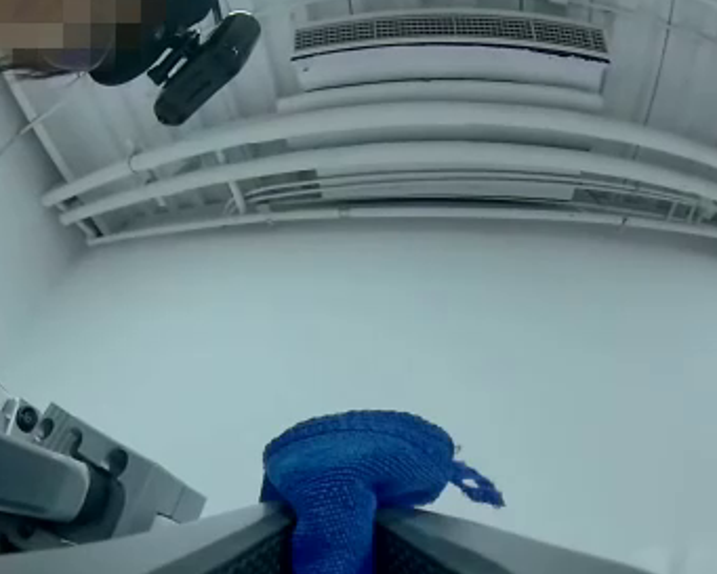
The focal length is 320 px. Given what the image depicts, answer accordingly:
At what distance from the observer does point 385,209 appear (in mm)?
1505

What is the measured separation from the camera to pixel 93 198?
5.912ft

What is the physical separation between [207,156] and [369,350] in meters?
1.408

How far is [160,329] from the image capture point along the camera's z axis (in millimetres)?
1268

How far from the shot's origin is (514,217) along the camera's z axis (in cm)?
139.4

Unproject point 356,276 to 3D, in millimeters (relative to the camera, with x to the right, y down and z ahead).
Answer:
(-9, -45, 1330)

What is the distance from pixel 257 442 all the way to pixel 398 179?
128.9 centimetres

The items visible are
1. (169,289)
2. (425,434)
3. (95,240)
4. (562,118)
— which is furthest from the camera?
(95,240)

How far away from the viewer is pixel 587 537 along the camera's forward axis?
0.544m

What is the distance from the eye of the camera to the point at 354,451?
0.283 ft

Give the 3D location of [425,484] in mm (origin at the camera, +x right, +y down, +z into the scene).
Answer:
(22, 62, 87)

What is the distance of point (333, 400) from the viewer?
93.0 cm

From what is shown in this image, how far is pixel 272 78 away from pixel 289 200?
25.32 inches

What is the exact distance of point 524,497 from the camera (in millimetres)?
650

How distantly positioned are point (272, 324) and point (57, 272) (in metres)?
1.944

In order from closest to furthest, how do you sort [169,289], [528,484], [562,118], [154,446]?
1. [528,484]
2. [154,446]
3. [562,118]
4. [169,289]

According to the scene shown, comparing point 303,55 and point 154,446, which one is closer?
point 154,446

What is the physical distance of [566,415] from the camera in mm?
802

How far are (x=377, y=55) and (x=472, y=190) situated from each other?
72.4 centimetres

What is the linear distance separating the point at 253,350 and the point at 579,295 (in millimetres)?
1279

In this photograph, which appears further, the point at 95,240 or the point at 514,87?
the point at 95,240

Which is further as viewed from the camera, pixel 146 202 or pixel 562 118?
pixel 146 202

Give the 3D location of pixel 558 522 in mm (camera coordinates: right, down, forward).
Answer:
(518, 562, 587)
